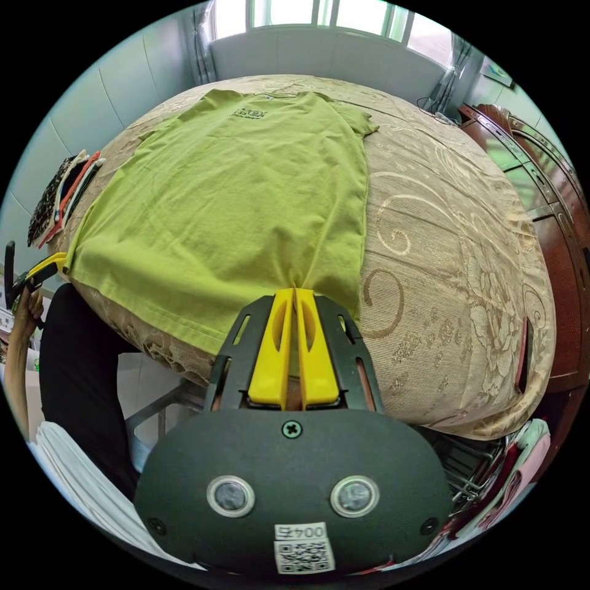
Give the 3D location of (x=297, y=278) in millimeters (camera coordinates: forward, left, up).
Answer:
(183, 0, 23)

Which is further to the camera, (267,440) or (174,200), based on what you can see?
(174,200)

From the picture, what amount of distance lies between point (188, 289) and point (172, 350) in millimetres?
76

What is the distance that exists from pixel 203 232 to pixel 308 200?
14.6cm

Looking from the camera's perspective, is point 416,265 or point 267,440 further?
point 416,265

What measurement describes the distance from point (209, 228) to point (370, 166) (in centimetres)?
30.5

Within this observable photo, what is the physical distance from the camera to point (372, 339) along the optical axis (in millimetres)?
166

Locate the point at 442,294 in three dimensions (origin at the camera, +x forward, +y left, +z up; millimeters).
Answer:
(188, -202, 8)

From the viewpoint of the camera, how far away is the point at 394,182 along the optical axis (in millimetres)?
244

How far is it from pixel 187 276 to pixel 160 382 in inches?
34.58

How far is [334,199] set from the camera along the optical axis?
0.21 m

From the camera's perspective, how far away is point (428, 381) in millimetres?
155

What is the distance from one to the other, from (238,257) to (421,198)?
338 millimetres

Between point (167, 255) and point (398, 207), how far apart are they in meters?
0.35

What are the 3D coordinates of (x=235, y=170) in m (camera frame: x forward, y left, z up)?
(0.225, 0.103, 0.213)

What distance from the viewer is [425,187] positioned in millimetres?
252

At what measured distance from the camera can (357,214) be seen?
8.09 inches

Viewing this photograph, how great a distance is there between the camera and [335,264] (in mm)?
182

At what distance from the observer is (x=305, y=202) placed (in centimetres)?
21.2

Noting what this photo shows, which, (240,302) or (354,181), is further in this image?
(354,181)

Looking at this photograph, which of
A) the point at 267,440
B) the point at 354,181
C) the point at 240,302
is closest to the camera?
the point at 267,440

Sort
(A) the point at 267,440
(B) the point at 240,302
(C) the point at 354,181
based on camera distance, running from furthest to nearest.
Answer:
(C) the point at 354,181 > (B) the point at 240,302 > (A) the point at 267,440

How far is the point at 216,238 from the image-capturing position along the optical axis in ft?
0.61
